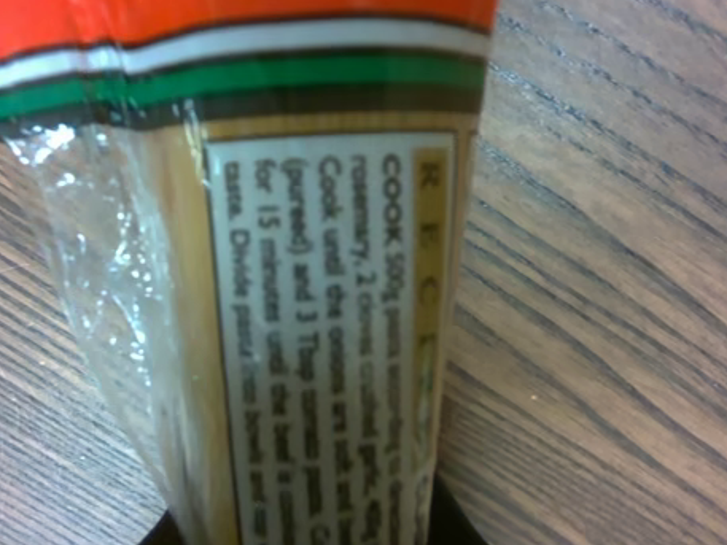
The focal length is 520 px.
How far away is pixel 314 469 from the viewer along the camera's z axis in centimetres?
5.3

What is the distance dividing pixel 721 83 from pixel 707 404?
68 mm

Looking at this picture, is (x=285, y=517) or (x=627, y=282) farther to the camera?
(x=627, y=282)

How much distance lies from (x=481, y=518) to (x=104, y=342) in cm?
10.0

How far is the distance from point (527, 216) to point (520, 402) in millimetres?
42

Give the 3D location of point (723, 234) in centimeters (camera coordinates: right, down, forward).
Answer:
(7.2, -0.8, 10.9)

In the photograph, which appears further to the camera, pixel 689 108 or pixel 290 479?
pixel 689 108

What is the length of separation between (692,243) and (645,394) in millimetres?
34

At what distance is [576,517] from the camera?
0.417ft

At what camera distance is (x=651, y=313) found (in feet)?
0.372

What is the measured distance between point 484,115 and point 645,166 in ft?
0.110

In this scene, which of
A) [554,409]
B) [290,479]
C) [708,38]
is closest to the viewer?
[290,479]

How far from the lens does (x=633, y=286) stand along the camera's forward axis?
11.2 centimetres

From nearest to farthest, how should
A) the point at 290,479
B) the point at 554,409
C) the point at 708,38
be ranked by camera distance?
the point at 290,479, the point at 708,38, the point at 554,409

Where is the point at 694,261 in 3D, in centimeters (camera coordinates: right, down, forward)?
(6.8, -0.2, 11.0)

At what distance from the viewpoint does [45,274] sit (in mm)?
113

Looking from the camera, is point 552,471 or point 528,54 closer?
point 528,54

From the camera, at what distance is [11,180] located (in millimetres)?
108

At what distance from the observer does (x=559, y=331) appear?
0.376 feet

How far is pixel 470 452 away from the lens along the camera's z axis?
0.123 m

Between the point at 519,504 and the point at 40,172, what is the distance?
0.432ft

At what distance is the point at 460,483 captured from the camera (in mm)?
125

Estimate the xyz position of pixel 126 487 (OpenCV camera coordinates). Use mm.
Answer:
(-61, 55, 128)
